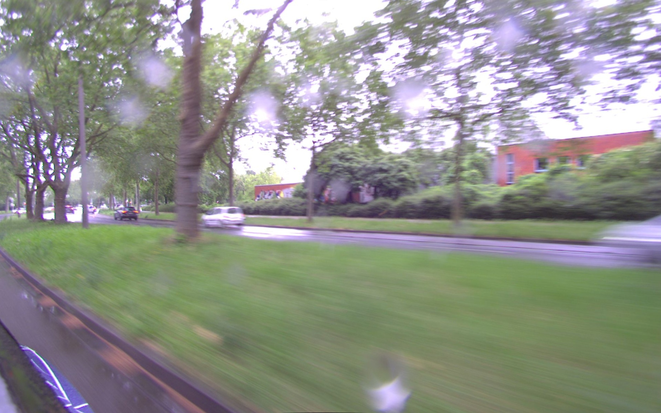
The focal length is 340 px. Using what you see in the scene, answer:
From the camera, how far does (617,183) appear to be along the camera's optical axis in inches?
756

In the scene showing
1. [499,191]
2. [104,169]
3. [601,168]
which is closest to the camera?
[601,168]

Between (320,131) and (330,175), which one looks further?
(330,175)

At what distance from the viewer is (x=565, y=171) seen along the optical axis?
2289 centimetres

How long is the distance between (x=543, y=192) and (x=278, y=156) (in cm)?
2400

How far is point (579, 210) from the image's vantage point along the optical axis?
18.8 meters

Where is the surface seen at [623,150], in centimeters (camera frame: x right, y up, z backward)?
(1992, 352, -2293)

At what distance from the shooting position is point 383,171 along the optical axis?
29657 mm

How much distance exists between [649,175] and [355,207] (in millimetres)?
18714

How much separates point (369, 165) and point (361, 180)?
1511 mm

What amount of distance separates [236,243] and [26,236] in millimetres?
9704

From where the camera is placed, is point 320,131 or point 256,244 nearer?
point 256,244

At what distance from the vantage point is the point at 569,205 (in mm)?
19076

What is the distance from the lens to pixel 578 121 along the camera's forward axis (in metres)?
15.3

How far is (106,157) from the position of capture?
4470 centimetres

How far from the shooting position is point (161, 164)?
143 ft

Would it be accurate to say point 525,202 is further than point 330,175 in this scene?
No

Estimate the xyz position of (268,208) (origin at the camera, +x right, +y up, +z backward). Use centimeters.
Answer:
(-637, -34, -3858)

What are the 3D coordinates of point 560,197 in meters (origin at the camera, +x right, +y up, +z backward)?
(13.58, 0.45, -19.81)

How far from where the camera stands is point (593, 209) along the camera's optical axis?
18536mm

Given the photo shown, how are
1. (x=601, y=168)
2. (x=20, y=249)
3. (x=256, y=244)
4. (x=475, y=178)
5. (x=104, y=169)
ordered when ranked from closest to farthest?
1. (x=256, y=244)
2. (x=20, y=249)
3. (x=601, y=168)
4. (x=475, y=178)
5. (x=104, y=169)

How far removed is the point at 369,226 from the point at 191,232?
1140 cm

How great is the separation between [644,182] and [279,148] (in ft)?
78.6
